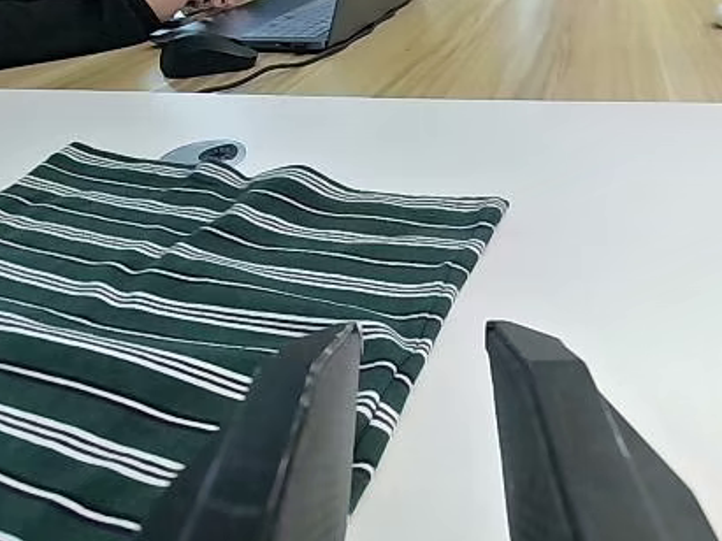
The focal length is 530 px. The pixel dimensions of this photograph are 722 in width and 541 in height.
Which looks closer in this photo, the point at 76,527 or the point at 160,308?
the point at 76,527

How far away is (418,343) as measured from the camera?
0.210 metres

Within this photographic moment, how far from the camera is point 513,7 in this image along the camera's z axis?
0.689 m

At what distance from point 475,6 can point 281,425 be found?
2.488 ft

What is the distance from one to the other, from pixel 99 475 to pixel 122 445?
0.039ft

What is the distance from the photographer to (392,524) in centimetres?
15.2

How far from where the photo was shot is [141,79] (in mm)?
604

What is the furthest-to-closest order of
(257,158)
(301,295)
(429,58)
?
(429,58) → (257,158) → (301,295)

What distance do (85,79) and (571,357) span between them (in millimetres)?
668

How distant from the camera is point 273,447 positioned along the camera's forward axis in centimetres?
6.2

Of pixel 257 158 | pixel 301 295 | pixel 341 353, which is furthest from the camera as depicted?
pixel 257 158

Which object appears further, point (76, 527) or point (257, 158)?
point (257, 158)

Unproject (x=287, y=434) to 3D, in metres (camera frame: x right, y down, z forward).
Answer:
(-0.009, 0.020, 0.063)

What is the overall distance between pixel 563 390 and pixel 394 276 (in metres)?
0.184

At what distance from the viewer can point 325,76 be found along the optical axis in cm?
54.1

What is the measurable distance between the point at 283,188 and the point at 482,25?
42.4 centimetres

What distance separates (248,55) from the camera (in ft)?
1.958

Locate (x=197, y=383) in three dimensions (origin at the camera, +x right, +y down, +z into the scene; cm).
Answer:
(-6.2, 4.3, 20.5)

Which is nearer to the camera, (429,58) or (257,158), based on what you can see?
(257,158)

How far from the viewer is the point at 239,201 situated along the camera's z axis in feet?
1.062

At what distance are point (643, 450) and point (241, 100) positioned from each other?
470 mm

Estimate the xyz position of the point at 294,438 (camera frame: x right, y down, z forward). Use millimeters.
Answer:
(-8, 20, 63)

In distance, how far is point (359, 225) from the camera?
291 millimetres
